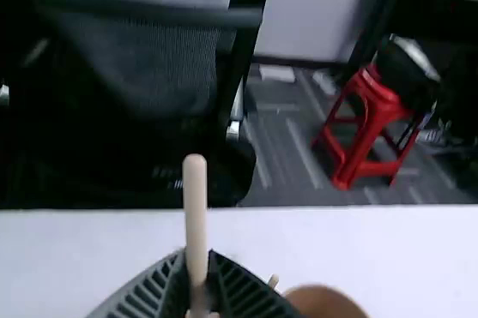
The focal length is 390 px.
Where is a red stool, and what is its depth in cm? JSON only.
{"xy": [384, 109], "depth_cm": 161.2}
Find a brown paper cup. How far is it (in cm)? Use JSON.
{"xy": [332, 313], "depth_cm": 27.7}
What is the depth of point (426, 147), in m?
2.204
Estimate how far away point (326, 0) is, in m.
2.274
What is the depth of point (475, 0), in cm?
193.1
